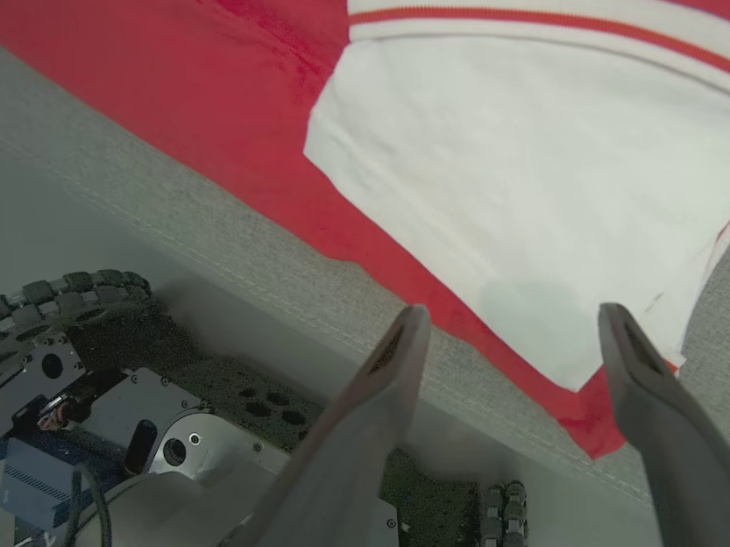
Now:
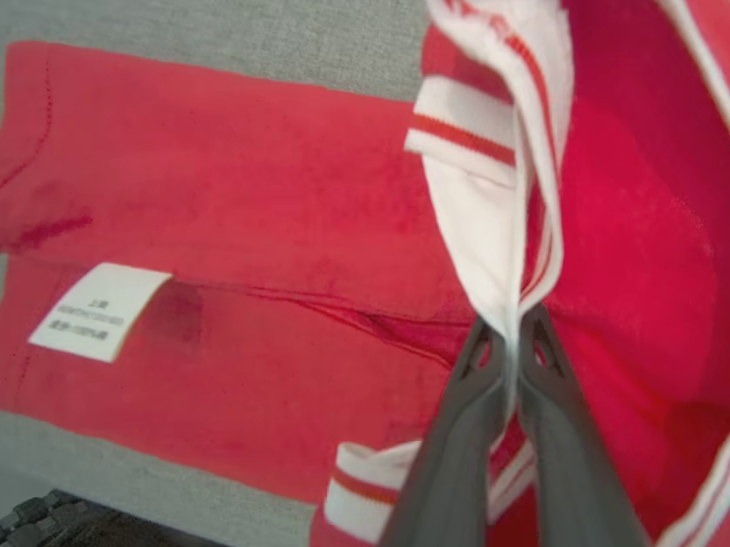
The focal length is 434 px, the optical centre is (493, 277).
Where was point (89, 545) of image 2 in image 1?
[120, 327]
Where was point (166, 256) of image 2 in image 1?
out of view
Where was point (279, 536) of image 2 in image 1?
[296, 279]
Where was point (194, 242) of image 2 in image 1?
out of view
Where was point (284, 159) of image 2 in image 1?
out of view
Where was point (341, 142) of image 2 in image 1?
out of view
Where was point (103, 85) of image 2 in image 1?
out of view
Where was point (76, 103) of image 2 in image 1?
out of view
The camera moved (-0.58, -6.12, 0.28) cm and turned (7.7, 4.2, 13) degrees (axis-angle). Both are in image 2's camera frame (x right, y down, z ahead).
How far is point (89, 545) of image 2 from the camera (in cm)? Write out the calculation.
Same point in image 1: (120, 327)
Lens distortion: too large to triangulate
Estimated depth: about 41.2 cm
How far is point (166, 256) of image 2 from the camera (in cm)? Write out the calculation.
Same point in image 1: out of view, so can't triangulate
Estimated depth: about 14.7 cm
